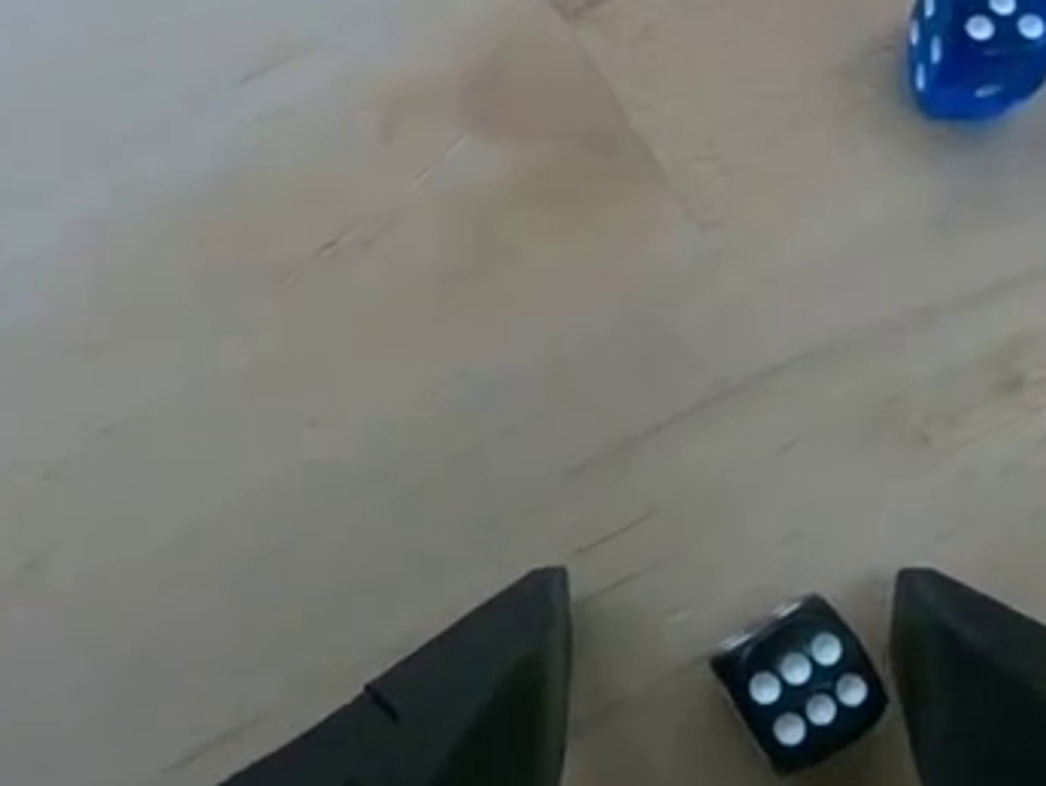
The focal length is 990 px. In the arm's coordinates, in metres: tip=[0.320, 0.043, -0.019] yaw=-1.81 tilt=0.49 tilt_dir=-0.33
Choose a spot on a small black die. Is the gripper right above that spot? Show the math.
Small black die: pixel (801, 684)
Where the gripper would land: (741, 605)
Error right in the picture ≈ 0.005 m
Error up in the picture ≈ -0.008 m
Picture right, in the arm's axes = (cos(yaw), sin(yaw)) = (cos(-1.81), sin(-1.81)) = (-0.237, -0.972)
Picture up, in the arm's axes = (-sin(yaw), cos(yaw)) = (0.972, -0.237)
Move = error right * picture right + error up * picture up = 0.005 * (-0.237, -0.972) + (-0.008) * (0.972, -0.237) = (-0.009, -0.003) m
Target = tip + move = (0.320, 0.043) + (-0.009, -0.003) = (0.311, 0.040) m
Length of the move = sqrt((-0.009)^2 + (-0.003)^2) = 0.009 m
Lined up (within 0.02 m)? 0.009 < 0.02, so yes
